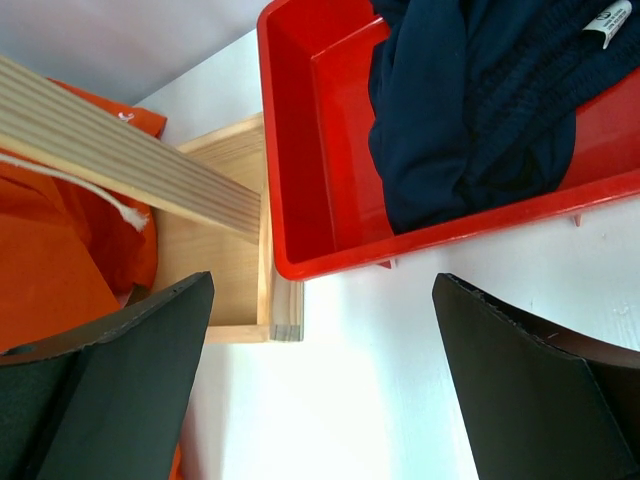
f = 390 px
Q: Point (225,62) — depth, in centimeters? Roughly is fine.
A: 53
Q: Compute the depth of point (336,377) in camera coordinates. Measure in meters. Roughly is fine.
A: 0.34
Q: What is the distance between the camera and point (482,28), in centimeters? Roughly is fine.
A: 22
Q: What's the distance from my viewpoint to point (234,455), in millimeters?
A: 381
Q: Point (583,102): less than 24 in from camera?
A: yes
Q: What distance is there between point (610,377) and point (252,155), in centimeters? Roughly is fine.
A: 41
